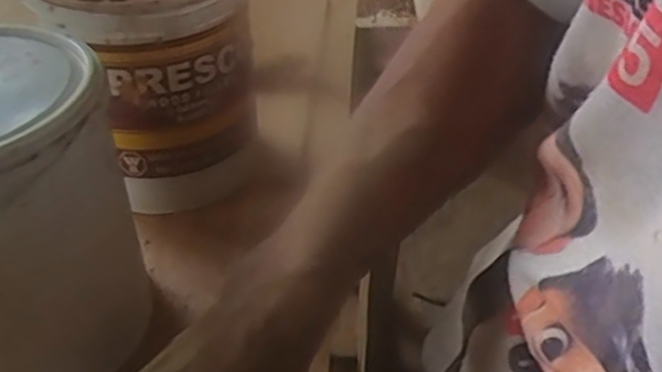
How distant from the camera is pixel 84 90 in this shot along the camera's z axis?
0.358 metres

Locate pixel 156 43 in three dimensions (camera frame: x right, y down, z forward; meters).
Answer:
(-0.128, -0.104, 0.485)

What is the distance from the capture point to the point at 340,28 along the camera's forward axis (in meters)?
0.966

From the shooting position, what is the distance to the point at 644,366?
0.737ft

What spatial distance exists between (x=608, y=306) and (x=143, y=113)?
14.67 inches

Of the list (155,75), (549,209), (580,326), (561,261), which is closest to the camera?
(580,326)

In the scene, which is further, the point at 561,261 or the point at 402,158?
the point at 402,158

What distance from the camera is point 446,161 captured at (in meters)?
0.363

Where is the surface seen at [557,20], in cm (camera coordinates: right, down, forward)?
(11.4, -8.4, 35.4)

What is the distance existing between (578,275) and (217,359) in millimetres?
166

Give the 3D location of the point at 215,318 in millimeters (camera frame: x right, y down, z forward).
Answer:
(-58, 66, 331)

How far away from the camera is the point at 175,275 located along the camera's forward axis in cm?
52.6

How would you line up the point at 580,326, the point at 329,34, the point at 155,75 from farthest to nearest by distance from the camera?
the point at 329,34 > the point at 155,75 > the point at 580,326

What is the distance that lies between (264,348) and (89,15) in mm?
282

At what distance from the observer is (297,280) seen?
327 mm

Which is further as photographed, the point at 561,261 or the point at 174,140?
the point at 174,140

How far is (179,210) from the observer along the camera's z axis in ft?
1.914

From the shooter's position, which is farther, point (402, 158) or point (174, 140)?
point (174, 140)

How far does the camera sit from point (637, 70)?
0.222m

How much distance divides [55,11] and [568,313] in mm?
389

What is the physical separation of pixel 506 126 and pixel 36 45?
292mm

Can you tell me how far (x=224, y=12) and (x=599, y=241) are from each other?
0.324 meters

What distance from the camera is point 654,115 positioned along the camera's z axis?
0.225m
